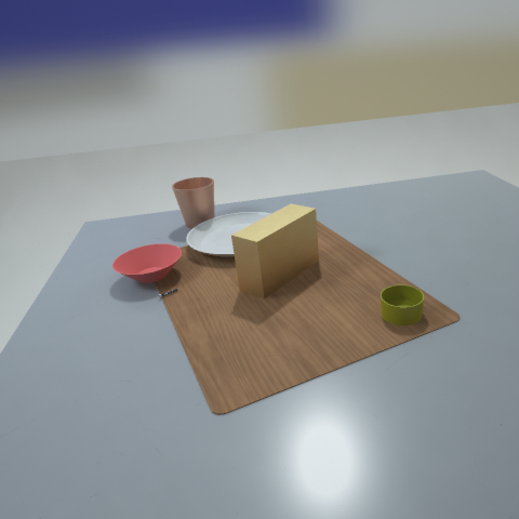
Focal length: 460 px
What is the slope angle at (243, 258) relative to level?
about 90 degrees
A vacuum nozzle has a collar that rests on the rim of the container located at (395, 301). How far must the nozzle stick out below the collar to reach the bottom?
about 0.021 meters
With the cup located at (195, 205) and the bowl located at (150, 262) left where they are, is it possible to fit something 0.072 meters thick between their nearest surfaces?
yes
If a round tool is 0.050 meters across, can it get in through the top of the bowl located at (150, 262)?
yes
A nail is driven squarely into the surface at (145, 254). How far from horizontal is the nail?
about 43 degrees
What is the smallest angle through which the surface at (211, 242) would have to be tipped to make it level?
about 0 degrees
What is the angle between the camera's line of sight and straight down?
about 64 degrees
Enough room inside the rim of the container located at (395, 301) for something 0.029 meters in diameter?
yes
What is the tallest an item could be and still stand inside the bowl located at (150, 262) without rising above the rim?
about 0.029 meters
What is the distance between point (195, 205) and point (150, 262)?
about 0.163 meters
